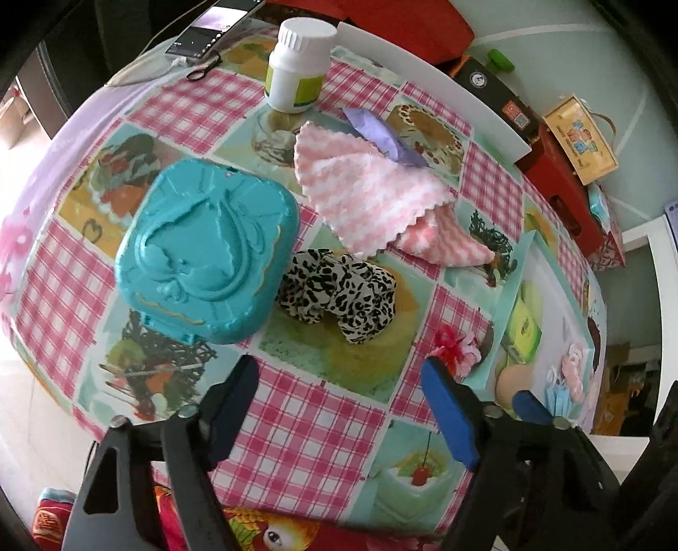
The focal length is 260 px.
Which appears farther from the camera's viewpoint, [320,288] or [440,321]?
[440,321]

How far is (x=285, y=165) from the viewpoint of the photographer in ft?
0.689

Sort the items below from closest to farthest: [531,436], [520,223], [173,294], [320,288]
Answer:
[531,436]
[173,294]
[320,288]
[520,223]

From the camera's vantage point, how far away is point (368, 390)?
195mm

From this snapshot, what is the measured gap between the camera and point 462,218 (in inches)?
10.29

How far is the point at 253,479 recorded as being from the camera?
0.150 metres

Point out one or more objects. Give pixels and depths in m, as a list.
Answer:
- leopard scrunchie (339, 293): 0.161 m

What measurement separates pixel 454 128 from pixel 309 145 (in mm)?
240

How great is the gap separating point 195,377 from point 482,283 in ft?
0.926

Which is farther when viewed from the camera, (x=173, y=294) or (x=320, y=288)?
(x=320, y=288)

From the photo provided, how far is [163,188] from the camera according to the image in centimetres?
9.7

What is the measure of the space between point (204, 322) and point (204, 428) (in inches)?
1.76

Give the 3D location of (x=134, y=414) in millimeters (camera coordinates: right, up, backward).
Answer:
(-152, -92, -134)

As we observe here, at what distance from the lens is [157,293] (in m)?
0.090

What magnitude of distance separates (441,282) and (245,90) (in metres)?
0.295

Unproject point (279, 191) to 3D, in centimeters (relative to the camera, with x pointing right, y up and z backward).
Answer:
(-2.7, 4.6, -11.2)

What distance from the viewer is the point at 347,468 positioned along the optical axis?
17.4cm

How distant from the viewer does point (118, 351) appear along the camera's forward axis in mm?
142
